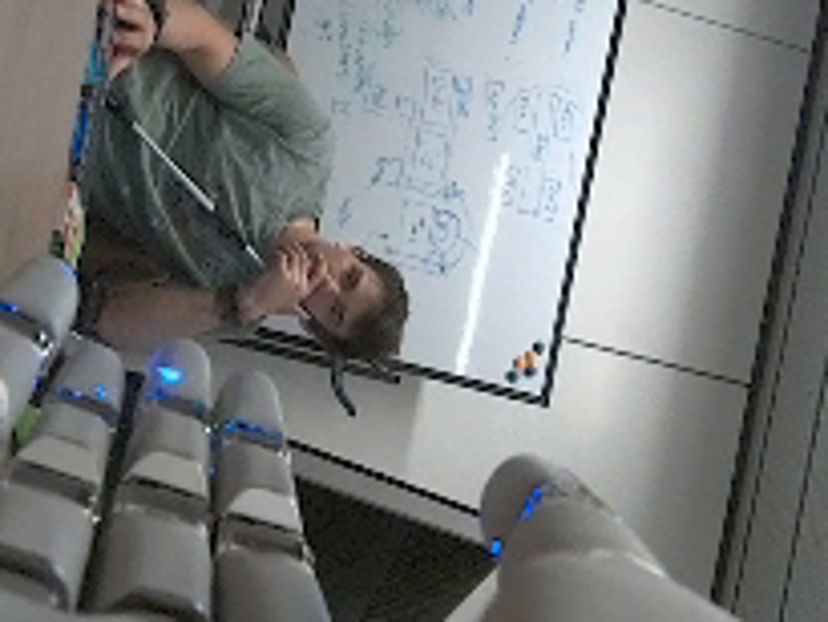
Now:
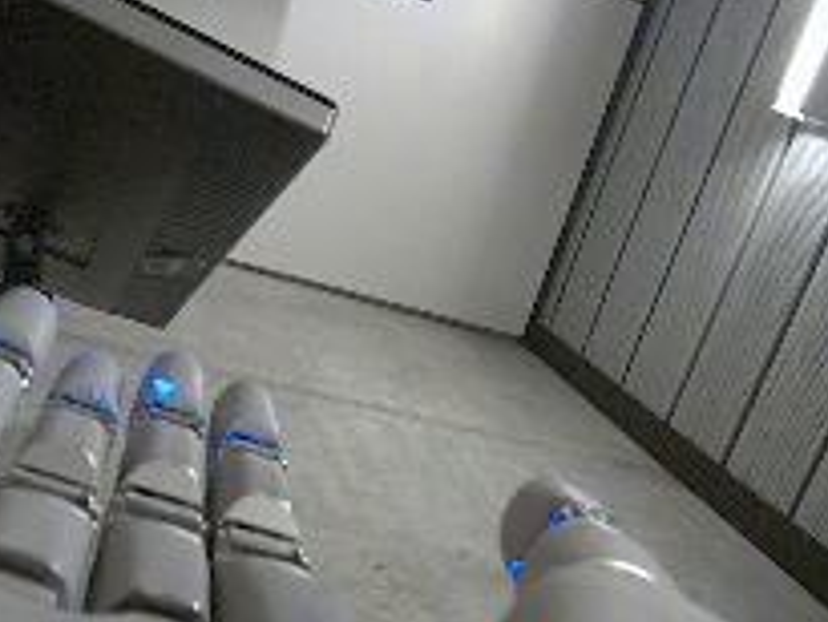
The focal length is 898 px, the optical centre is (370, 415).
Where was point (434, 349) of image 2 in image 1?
out of view
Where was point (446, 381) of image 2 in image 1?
out of view
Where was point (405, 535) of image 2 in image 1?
out of view
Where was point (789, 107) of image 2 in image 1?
out of view
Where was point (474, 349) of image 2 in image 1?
out of view
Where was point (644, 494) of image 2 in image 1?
out of view
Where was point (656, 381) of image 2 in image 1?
out of view
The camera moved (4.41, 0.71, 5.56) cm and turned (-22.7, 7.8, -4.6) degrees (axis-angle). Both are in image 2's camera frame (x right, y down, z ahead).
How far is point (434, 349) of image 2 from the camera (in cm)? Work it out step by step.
Same point in image 1: out of view, so can't triangulate
Depth ≈ 245.6 cm
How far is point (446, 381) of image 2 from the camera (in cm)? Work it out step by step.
Same point in image 1: out of view, so can't triangulate
Depth ≈ 222.0 cm
